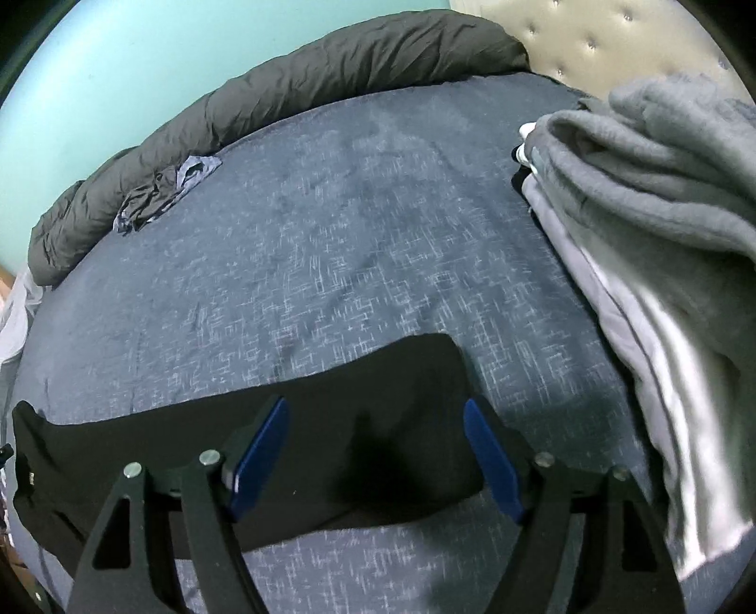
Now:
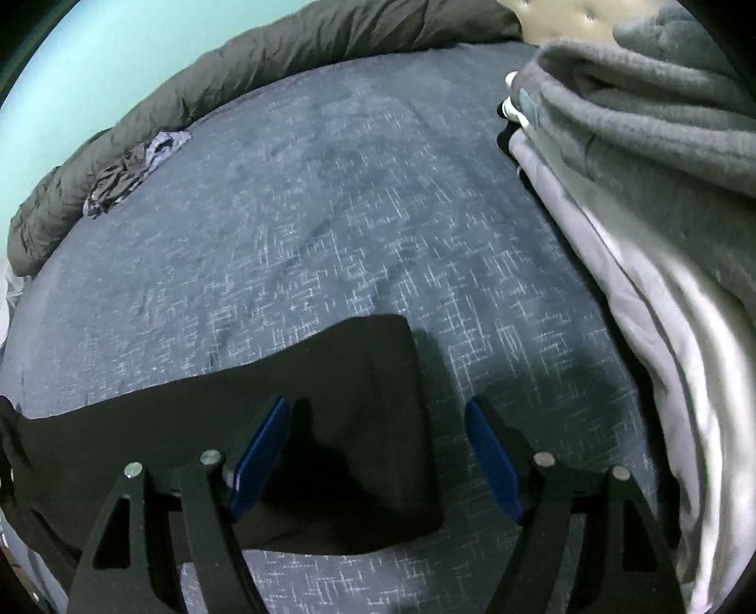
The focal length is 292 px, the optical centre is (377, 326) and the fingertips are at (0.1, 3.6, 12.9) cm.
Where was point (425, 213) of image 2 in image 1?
[455, 251]
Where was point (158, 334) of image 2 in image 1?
[216, 348]
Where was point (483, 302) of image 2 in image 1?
[503, 323]
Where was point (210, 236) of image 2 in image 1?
[262, 262]
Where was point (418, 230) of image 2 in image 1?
[451, 265]
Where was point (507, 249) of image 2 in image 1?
[521, 281]
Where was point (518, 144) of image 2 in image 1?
[529, 188]
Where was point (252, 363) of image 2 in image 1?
[314, 374]
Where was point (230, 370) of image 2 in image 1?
[293, 380]
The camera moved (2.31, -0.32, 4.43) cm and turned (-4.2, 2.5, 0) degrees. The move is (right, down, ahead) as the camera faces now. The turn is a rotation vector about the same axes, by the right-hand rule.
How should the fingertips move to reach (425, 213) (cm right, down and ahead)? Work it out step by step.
Match in image 1: (455, 251)
Lens distortion: too large to triangulate
Depth by eye: about 19.2 cm
Right of the camera: about 3.3 cm
Down from the camera: about -7.9 cm
Offset = (right, down, depth) - fingertips = (3.3, -7.9, 19.2) - (0.1, 3.6, 12.9) = (3.2, -11.5, 6.3) cm
Between the fingers? no
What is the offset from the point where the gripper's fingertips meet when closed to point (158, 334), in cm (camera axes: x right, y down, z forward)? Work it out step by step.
Match in image 1: (216, 348)
Lens distortion: too large to triangulate
Depth by eye: about 19.7 cm
Right of the camera: about -18.6 cm
Down from the camera: about 0.6 cm
Offset = (right, down, depth) - fingertips = (-18.6, 0.6, 19.7) - (0.1, 3.6, 12.9) = (-18.7, -3.0, 6.8) cm
Between the fingers? no
